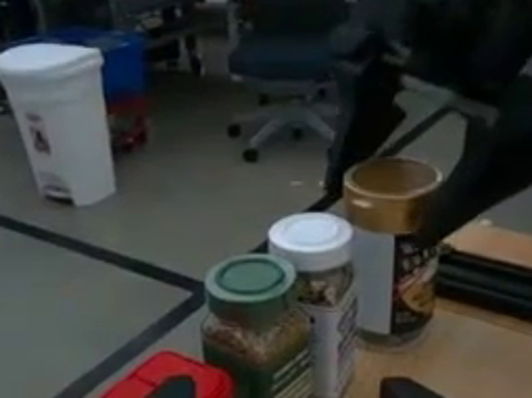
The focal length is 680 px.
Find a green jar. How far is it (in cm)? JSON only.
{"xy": [257, 324], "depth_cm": 31.2}
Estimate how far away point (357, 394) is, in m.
0.40
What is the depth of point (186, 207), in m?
2.84
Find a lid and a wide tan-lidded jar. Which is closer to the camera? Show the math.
Lid: pixel (307, 236), depth ≈ 35.0 cm
Wide tan-lidded jar: pixel (391, 184), depth ≈ 39.4 cm
Depths: 35.0 < 39.4
Closer: lid
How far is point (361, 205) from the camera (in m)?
0.38
